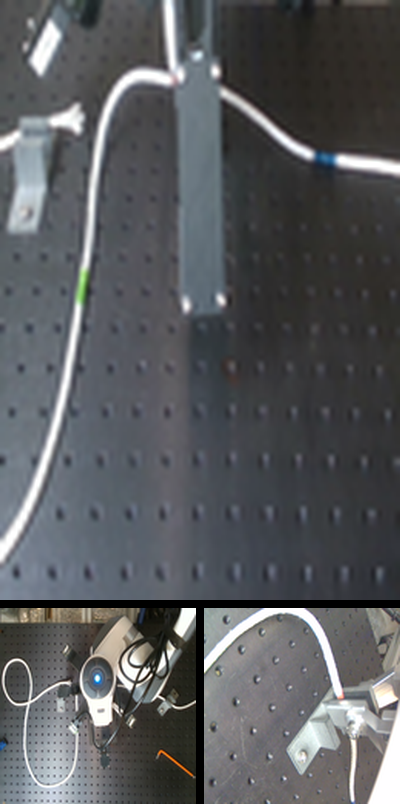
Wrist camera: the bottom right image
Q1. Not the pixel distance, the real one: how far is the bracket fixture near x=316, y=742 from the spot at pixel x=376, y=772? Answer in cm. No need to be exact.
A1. 17 cm

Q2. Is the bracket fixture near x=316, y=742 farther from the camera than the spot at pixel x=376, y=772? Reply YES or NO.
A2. NO

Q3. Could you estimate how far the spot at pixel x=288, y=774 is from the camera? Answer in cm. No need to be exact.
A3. 16 cm

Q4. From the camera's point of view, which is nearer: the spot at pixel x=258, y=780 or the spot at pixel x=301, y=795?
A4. The spot at pixel x=258, y=780

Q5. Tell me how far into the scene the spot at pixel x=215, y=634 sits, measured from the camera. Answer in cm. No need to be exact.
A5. 12 cm

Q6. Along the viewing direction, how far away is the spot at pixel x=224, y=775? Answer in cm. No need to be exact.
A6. 12 cm

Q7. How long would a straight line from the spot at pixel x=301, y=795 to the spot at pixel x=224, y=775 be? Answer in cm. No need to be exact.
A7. 8 cm

